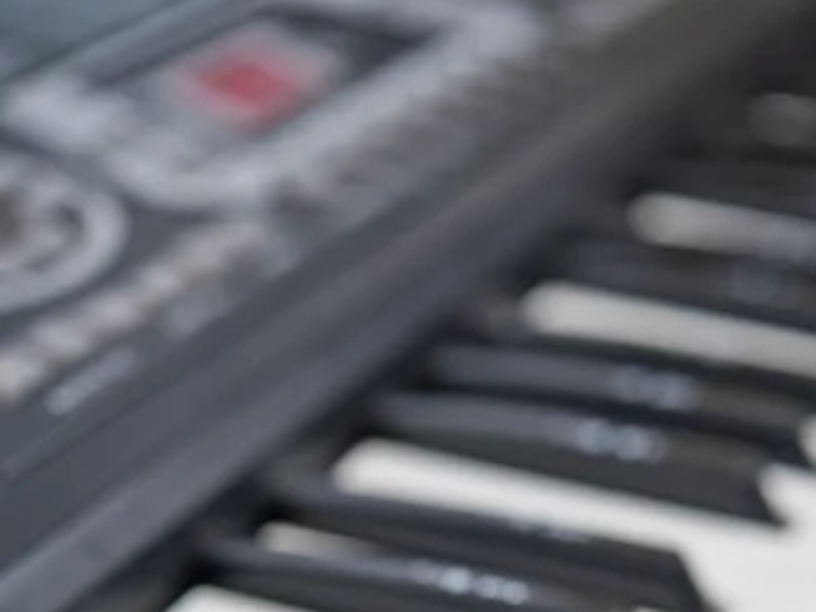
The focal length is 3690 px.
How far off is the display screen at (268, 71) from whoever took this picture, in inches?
30 inches
